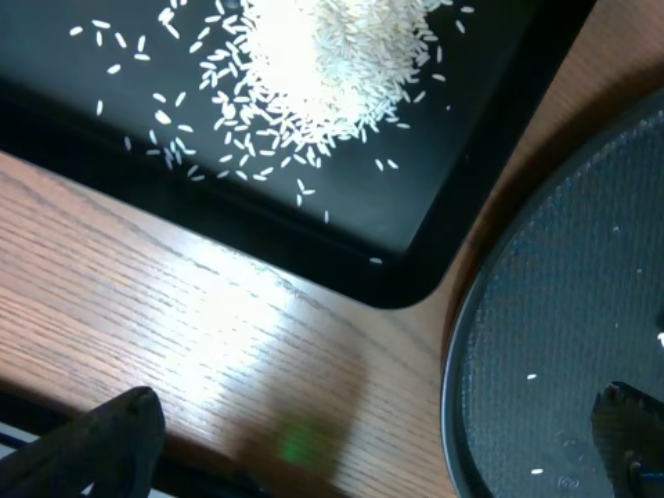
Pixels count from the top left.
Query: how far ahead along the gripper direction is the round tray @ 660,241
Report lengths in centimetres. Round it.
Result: approx. 15 centimetres
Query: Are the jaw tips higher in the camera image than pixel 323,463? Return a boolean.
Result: true
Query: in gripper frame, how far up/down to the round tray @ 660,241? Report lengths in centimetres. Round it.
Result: down: 3 centimetres
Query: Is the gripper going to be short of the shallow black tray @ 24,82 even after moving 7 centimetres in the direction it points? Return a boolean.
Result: true
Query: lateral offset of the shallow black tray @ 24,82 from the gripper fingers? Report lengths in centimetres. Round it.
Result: left: 16 centimetres
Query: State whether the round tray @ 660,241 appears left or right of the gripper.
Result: right
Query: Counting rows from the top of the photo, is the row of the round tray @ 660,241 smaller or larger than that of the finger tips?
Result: smaller
